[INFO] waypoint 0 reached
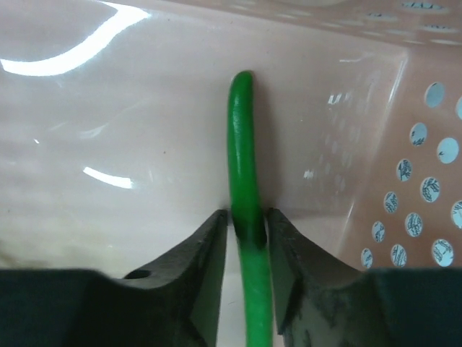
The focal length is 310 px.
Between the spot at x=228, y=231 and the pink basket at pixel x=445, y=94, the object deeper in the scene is the spot at x=228, y=231.
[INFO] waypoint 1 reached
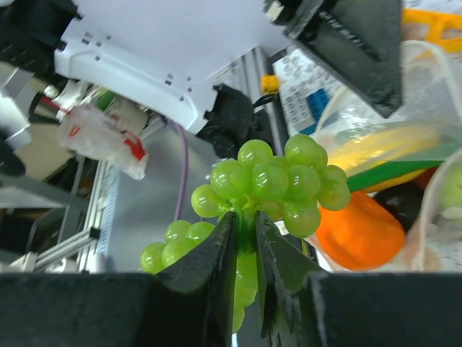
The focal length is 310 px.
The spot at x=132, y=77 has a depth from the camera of 0.40m.
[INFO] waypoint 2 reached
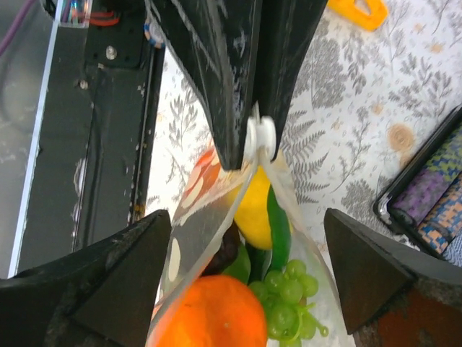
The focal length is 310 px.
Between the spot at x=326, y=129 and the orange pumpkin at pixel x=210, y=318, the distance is 0.31m.
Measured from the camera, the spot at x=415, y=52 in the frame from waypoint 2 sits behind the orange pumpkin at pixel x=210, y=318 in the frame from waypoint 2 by 0.26m.
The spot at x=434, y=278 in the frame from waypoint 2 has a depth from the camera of 0.06m.
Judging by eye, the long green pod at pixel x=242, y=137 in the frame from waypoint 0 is 0.12m from the camera.
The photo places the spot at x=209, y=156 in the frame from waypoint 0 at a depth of 0.14m.
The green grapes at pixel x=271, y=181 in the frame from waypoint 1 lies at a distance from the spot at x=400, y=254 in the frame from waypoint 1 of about 0.19m.
